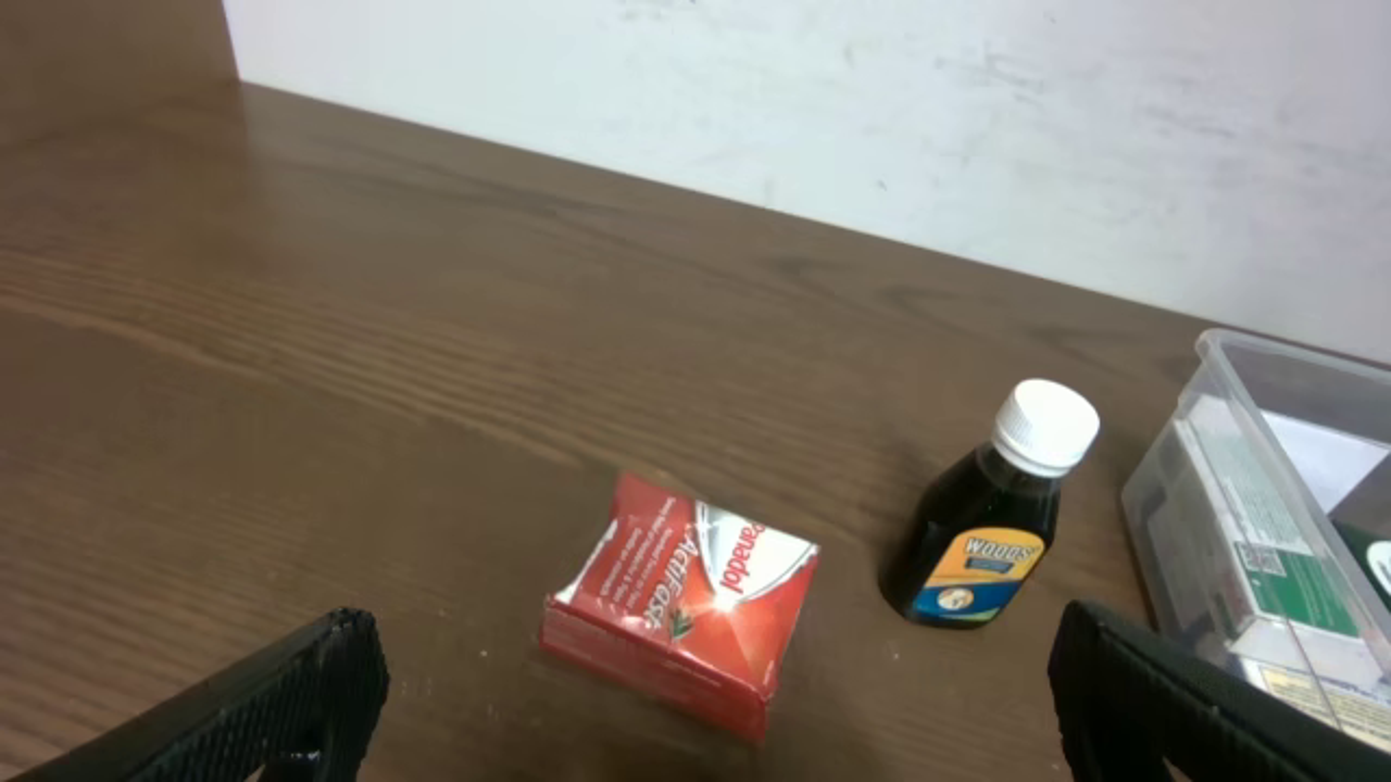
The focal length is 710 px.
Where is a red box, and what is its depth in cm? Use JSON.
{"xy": [674, 615], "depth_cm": 24.4}
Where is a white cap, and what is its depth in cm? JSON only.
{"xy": [1046, 422], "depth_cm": 23.4}
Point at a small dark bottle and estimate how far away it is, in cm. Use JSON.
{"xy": [972, 550], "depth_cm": 26.6}
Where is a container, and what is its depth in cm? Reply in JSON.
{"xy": [1257, 487], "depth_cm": 29.9}
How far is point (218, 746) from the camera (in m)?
0.07
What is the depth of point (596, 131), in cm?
60.7
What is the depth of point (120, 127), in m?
0.54
